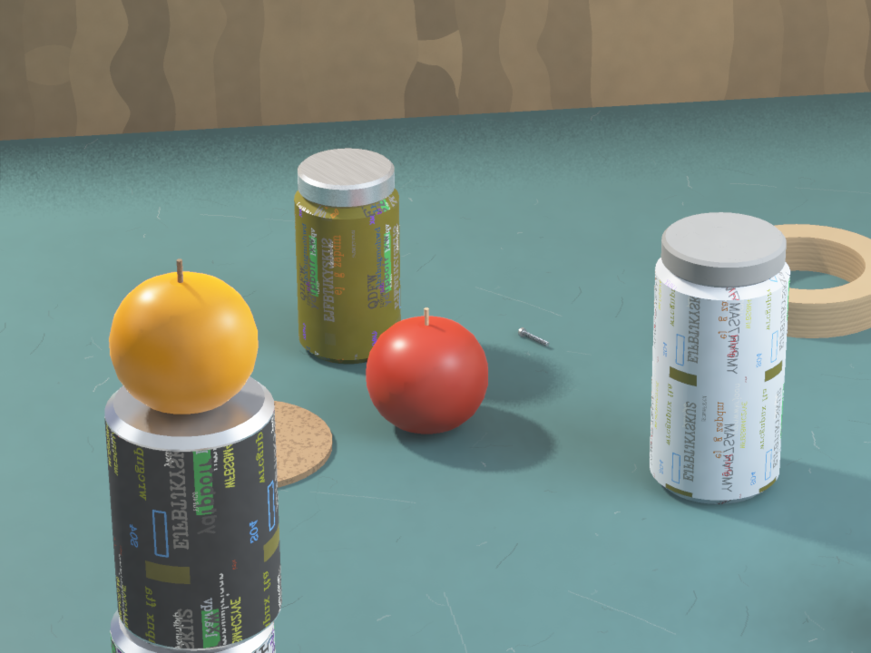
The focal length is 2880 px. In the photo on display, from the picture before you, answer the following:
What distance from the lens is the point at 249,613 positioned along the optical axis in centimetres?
127.4

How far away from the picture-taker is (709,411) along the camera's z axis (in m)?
1.57

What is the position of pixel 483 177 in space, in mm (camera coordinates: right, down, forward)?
(33, -103, 1998)

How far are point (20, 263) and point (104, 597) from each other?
0.41 meters

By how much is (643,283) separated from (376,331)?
202 mm

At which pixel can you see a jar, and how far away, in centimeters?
(719, 357), 155.5 centimeters

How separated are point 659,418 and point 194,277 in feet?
1.42

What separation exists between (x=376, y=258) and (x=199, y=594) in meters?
0.49

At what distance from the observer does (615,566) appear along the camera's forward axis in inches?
60.88

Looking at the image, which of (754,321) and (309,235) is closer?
(754,321)

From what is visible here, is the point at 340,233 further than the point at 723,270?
Yes

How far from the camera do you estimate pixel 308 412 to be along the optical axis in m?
1.69

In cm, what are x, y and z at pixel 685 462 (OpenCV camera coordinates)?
(13.8, 7.5, 159.1)

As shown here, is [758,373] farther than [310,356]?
No

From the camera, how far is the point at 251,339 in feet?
4.04

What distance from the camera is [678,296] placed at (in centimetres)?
155.0

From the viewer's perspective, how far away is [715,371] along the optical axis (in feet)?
5.11

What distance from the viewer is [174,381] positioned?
121.4cm
